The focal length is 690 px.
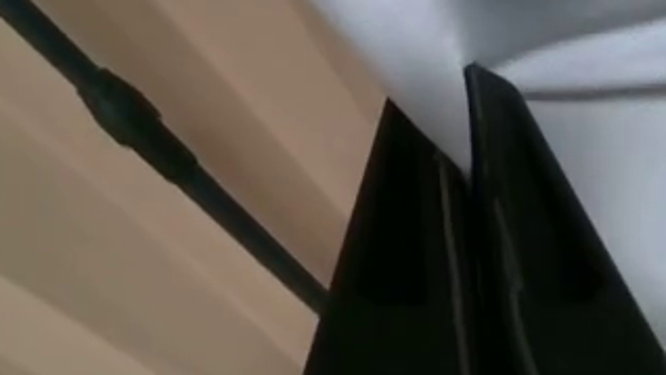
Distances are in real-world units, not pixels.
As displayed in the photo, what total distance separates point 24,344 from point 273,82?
381 mm

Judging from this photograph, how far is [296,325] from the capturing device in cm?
96.8

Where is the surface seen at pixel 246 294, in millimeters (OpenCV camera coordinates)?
(-106, 135, 907)

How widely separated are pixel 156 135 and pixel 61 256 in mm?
311

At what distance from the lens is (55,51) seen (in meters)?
0.436

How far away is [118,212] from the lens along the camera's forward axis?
0.767m

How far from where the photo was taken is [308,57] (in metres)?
0.759

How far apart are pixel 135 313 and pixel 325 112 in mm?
317

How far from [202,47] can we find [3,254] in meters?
0.277

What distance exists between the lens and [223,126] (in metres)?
0.778

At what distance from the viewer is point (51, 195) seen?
0.712 m

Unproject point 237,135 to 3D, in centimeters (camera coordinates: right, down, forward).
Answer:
(-10.5, -6.1, 79.6)

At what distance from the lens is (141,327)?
2.750 feet

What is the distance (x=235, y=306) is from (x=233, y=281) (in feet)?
0.179

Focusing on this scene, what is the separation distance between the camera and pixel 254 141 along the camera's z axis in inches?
32.15

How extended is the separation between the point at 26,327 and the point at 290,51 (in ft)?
1.304

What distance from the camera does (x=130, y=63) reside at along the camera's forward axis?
680mm

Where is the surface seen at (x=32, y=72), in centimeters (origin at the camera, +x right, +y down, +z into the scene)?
(-26.1, -10.3, 62.4)
